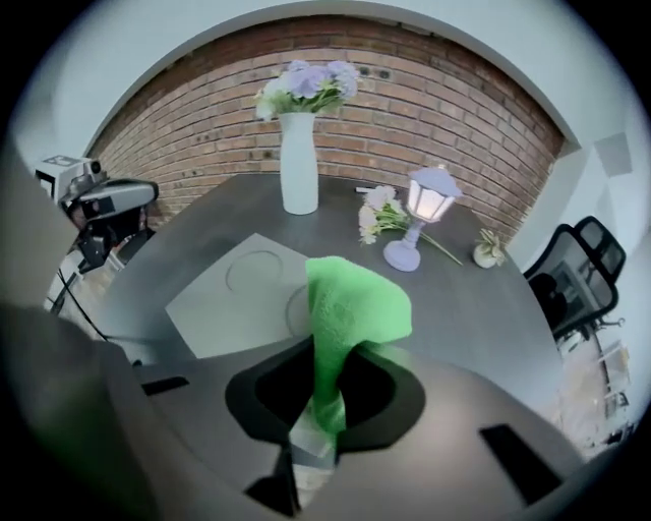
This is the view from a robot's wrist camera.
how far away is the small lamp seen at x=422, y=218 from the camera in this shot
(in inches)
8.3 inches.
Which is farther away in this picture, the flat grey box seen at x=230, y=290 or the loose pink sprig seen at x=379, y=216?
The loose pink sprig.
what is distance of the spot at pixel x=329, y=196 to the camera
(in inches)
18.9 inches.
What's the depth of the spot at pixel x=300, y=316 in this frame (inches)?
6.2 inches.
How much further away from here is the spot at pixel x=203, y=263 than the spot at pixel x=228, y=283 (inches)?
3.2 inches.
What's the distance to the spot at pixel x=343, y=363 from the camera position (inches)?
3.3 inches.
